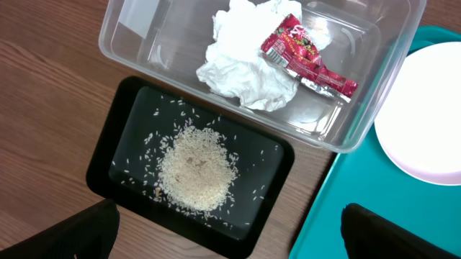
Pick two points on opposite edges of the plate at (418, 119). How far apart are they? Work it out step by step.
Actual span ~ 17.2 cm
Opposite edges: (417, 51), (417, 178)
Apparent span = 178 - 51 = 127 px
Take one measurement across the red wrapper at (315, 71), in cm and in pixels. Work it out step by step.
Actual span ~ 12.9 cm
Opposite edges: (275, 31), (345, 100)
Apparent span = sqrt((345 - 275)**2 + (100 - 31)**2) = 98 px
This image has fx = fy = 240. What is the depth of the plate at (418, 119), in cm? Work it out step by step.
Distance from the camera = focal length * actual span / apparent span = 240 * 17.2 / 127 = 32.5 cm
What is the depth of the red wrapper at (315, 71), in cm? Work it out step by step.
Distance from the camera = focal length * actual span / apparent span = 240 * 12.9 / 98 = 31.6 cm
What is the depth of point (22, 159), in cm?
41.2
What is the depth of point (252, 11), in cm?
32.0
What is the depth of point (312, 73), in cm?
30.8
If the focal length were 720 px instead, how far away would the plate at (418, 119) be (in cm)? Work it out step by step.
Distance from the camera = focal length * actual span / apparent span = 720 * 17.2 / 127 = 97.5 cm
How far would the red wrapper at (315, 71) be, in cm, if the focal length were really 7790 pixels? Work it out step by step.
Distance from the camera = focal length * actual span / apparent span = 7790 * 12.9 / 98 = 1025.4 cm
